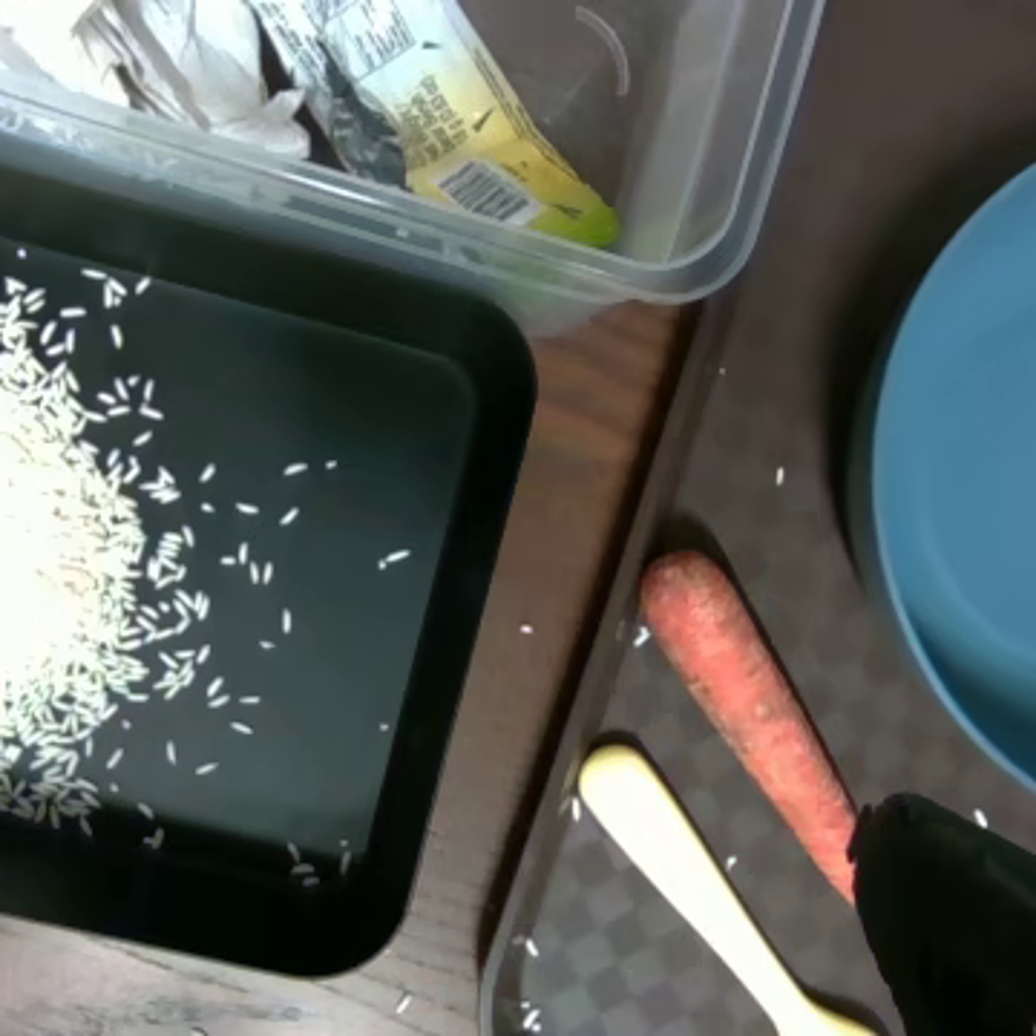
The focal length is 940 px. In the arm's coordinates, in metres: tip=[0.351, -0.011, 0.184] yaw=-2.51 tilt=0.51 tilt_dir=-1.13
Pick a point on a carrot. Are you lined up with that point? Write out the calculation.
Carrot: pixel (700, 620)
Going straight down, the gripper lands at: (341, 655)
Gap right in the picture ≈ 0.102 m
Gap up in the picture ≈ 0.013 m
Picture right, in the arm's axes = (cos(yaw), sin(yaw)) = (cos(-2.51), sin(-2.51)) = (-0.807, -0.590)
Picture up, in the arm's axes = (-sin(yaw), cos(yaw)) = (0.590, -0.807)
Move = gap right · picture right + gap up · picture up = 0.102 · (-0.807, -0.590) + 0.013 · (0.590, -0.807) = (-0.075, -0.071) m
New position = tip + move = (0.351, -0.011) + (-0.075, -0.071) = (0.276, -0.082) m
Length of the move = √((-0.075)² + (-0.071)²) = 0.103 m
Lined up (within 0.02 m)? 0.103 ≥ 0.02, so no
